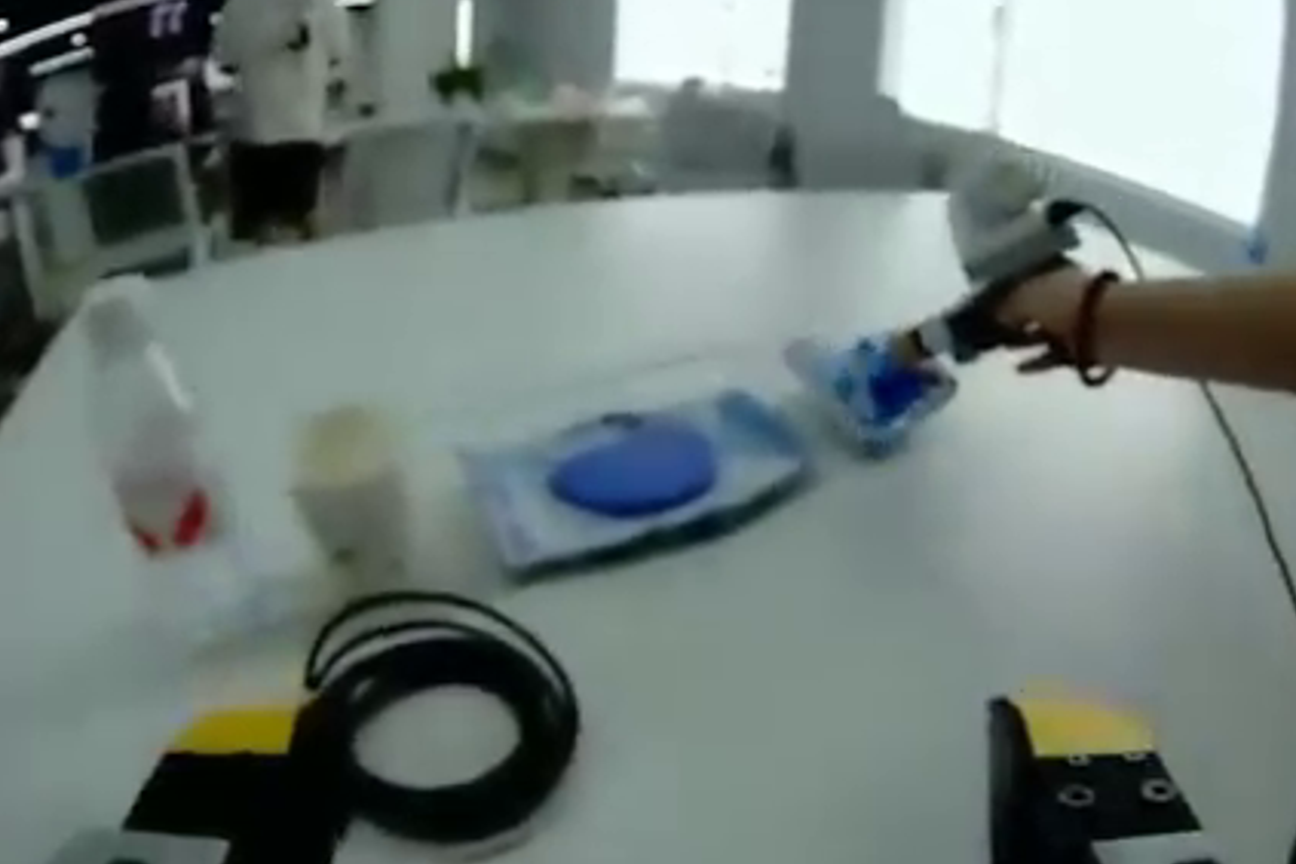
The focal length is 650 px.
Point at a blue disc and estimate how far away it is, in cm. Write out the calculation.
Location: (651, 464)
Opposite edges: (556, 467), (715, 467)
Span in pixels = 715 - 556 = 159 px
Physical span ≈ 9.6 cm
Distance = focal length * physical span / span in pixels = 650 * 9.6 / 159 = 39.2 cm
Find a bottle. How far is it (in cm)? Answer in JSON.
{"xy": [148, 433], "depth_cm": 20.1}
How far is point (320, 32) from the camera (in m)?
1.844
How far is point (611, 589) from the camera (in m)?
0.316
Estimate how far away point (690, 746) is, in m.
0.240
